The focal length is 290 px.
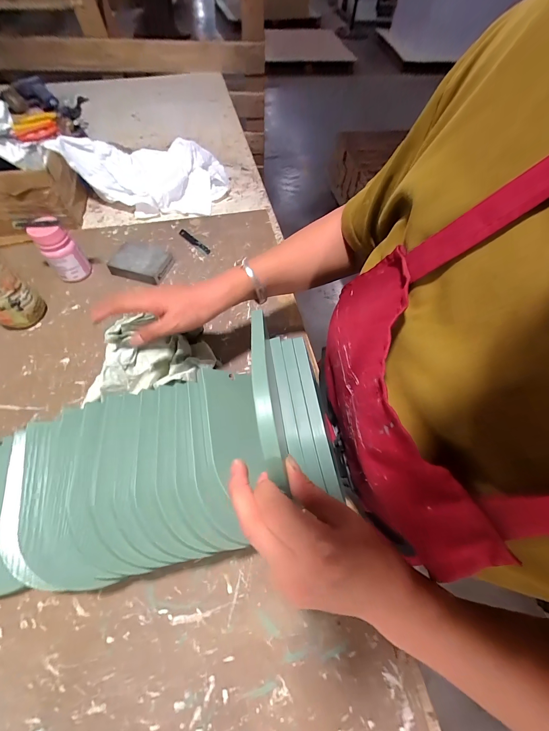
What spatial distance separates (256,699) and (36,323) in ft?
1.99

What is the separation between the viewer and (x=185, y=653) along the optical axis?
307mm

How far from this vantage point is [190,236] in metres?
0.64

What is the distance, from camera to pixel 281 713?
0.29 metres

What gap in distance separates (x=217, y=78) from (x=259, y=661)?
140.8cm

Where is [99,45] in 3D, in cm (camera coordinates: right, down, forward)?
(-57.5, -105.1, 96.8)

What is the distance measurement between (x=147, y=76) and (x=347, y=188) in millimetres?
1274

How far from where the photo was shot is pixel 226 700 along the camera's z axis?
0.954 feet

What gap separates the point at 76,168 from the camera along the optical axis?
0.65 meters

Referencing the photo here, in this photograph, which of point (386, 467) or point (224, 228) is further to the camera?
point (224, 228)

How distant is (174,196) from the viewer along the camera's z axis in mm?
700

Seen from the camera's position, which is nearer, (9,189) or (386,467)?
(386,467)

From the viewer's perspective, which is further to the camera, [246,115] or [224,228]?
[246,115]

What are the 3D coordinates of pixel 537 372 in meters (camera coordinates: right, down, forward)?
(0.146, 0.004, 0.163)

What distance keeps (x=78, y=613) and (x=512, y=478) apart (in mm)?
432

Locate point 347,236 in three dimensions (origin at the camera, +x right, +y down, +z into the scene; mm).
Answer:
(88, -156, 355)

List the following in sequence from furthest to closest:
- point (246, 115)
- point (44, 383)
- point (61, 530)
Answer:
point (246, 115), point (44, 383), point (61, 530)

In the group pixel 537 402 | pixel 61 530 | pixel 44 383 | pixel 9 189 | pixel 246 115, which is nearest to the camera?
pixel 537 402

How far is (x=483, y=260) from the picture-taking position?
18.4 centimetres

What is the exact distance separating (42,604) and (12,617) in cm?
3.0

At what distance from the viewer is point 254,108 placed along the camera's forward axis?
3.857 ft

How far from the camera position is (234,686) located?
296mm

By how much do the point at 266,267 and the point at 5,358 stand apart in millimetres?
452
